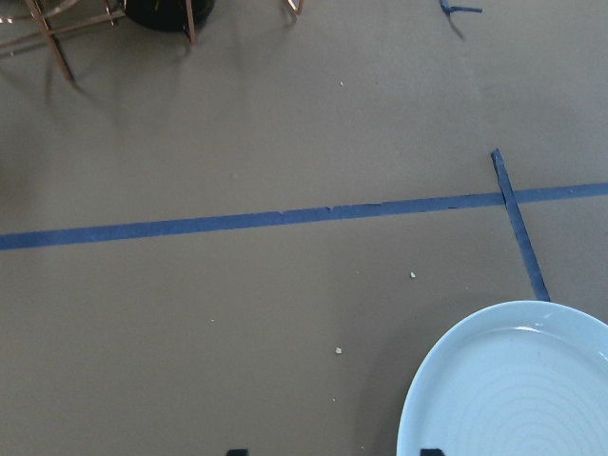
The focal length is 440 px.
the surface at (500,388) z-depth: 26.0 cm
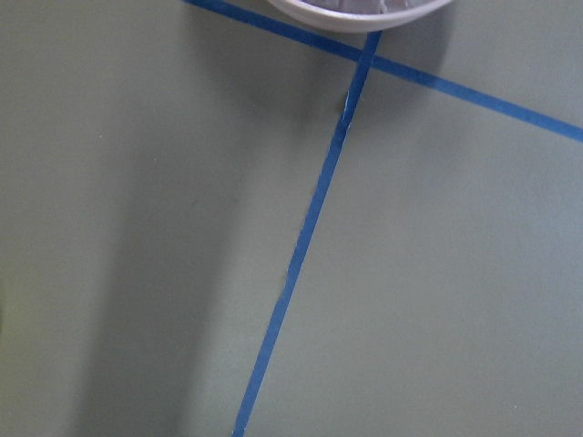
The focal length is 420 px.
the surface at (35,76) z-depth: 32.3 cm
